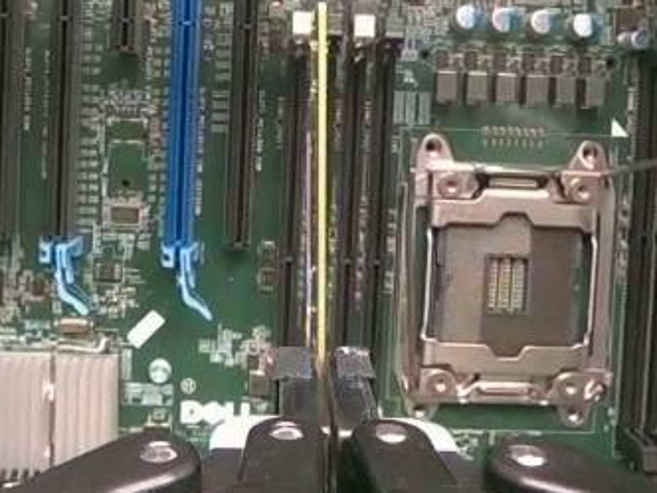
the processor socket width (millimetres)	77
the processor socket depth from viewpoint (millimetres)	276
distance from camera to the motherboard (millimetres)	273
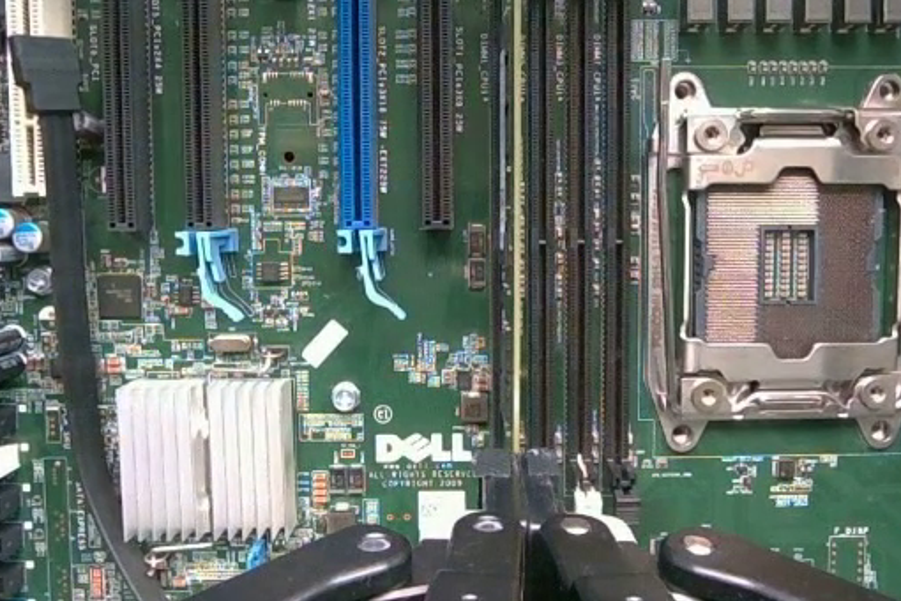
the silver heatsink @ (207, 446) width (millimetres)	45
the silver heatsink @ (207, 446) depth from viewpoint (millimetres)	185
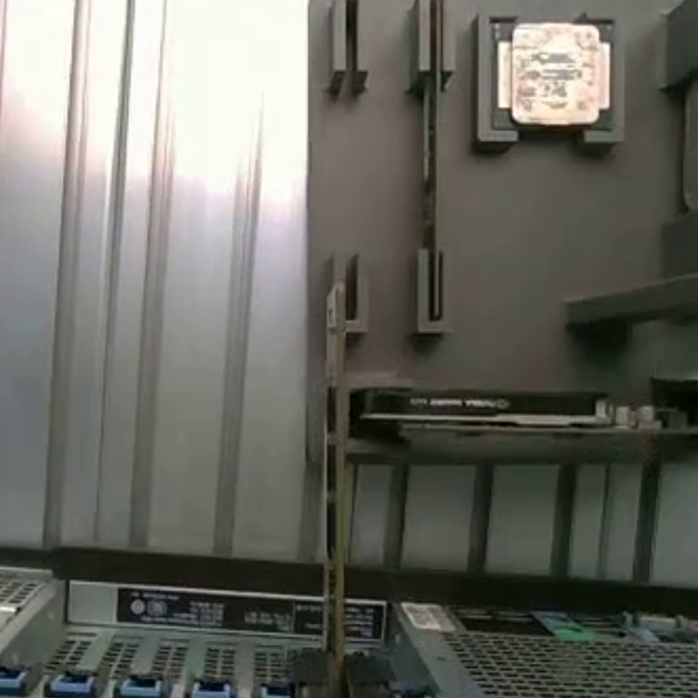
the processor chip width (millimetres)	47
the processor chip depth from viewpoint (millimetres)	359
